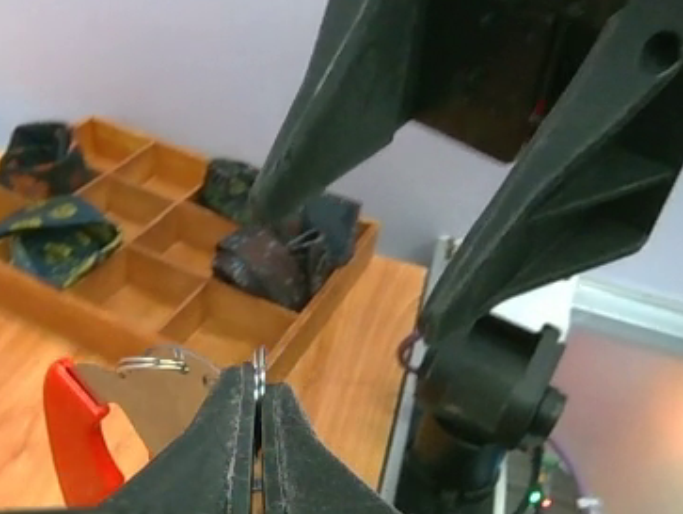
The depth of pixel (204, 68) is 0.755 meters.
Of the two, pixel (74, 176) and pixel (411, 226), the farther is pixel (411, 226).
The estimated depth of pixel (279, 441) from the camera is 0.104 meters.
Pixel (606, 401) lies at roughly 0.656 meters from the camera.
The range from the camera to pixel (241, 266) is 0.589 meters.
Along the camera's viewing axis, pixel (379, 249) is 0.837 meters out.
